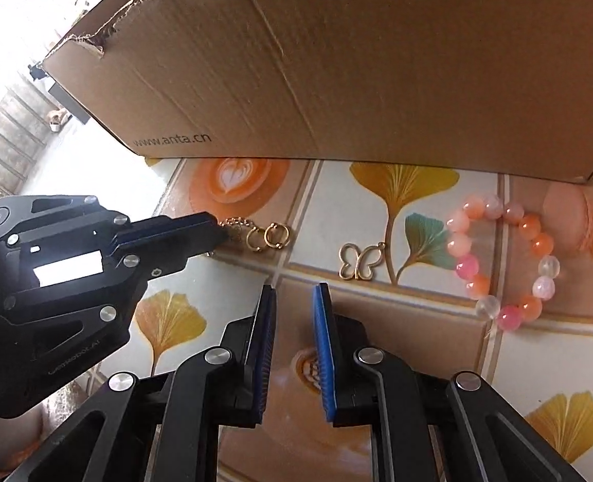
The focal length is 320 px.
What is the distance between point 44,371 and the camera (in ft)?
0.258

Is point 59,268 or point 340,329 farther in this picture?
point 59,268

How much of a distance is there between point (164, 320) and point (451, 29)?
0.179 metres

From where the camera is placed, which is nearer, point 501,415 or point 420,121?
point 501,415

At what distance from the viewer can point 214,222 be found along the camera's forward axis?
0.151 meters

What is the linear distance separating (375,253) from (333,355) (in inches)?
2.35

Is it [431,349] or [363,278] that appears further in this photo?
[363,278]

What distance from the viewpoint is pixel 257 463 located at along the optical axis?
0.362ft

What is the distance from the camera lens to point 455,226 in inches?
4.69

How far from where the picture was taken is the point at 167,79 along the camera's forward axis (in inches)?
4.95

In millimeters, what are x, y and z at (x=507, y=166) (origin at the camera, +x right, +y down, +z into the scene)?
(94, -32, 115)

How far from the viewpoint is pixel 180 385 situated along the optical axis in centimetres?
6.9

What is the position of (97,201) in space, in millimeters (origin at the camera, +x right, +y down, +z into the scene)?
(-107, -19, 145)

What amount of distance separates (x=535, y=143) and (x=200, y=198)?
17.6 centimetres

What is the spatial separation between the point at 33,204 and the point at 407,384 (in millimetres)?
196

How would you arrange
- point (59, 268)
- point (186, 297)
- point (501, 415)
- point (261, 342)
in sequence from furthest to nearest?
point (59, 268) → point (186, 297) → point (261, 342) → point (501, 415)

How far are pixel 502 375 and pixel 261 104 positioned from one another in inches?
5.94

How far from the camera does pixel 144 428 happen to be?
66mm

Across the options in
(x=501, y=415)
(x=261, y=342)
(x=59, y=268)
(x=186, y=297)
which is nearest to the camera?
(x=501, y=415)

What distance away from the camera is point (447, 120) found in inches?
4.16

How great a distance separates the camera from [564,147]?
0.294 feet

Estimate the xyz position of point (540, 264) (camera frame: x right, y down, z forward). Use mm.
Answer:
(98, 12, 100)

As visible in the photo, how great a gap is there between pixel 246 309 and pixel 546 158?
5.97 inches
